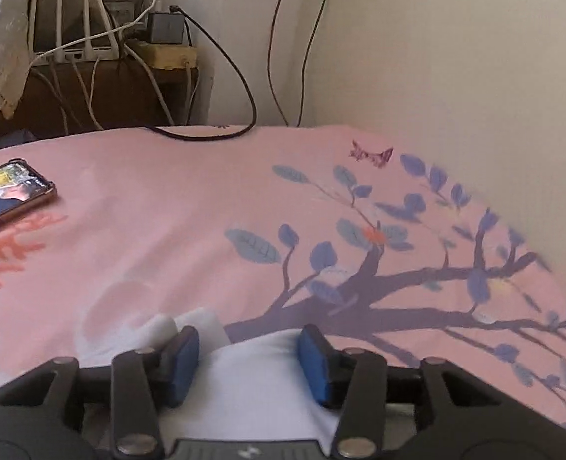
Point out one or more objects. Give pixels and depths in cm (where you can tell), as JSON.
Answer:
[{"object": "dark cable", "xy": [206, 138]}, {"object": "pink bedsheet", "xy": [166, 210], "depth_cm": 32.3}]

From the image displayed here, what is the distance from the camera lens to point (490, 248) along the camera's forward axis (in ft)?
1.11

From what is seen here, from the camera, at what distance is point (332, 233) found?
0.36m

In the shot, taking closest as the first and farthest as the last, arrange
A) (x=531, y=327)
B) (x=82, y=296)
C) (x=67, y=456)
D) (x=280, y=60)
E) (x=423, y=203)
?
(x=67, y=456), (x=82, y=296), (x=531, y=327), (x=423, y=203), (x=280, y=60)

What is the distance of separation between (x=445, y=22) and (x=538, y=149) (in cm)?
17.3

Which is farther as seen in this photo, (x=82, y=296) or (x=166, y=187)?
(x=166, y=187)

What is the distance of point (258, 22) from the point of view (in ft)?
1.69

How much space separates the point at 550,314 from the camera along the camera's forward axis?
283 millimetres

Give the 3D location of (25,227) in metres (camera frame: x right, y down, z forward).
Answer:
(-0.214, -0.007, 0.250)

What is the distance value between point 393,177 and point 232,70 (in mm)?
309

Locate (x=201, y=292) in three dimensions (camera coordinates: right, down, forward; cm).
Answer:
(-5.6, 4.3, 24.3)

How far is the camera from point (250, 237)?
32.0cm

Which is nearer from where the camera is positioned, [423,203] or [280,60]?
[423,203]

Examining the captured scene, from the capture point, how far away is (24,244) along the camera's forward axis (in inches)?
9.10

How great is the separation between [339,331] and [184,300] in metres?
0.11

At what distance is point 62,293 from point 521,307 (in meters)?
0.40

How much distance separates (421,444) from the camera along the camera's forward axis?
0.06m

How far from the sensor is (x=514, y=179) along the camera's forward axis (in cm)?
32.0
